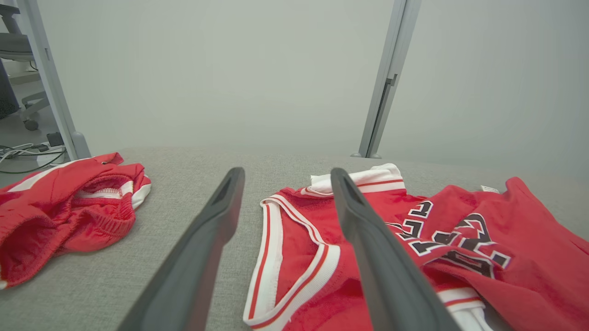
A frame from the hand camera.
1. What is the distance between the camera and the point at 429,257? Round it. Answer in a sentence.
Its depth is about 7 inches.
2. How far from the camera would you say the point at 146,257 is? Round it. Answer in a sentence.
The point at 146,257 sits about 9 inches away.
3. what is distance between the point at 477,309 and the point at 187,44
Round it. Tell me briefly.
Around 31 inches.
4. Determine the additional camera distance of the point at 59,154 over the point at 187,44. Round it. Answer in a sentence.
It's 17 inches farther away.
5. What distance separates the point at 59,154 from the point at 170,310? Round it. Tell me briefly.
Approximately 60 inches.
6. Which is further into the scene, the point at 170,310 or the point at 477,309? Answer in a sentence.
That would be the point at 477,309.
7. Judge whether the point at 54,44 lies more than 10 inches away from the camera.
Yes.
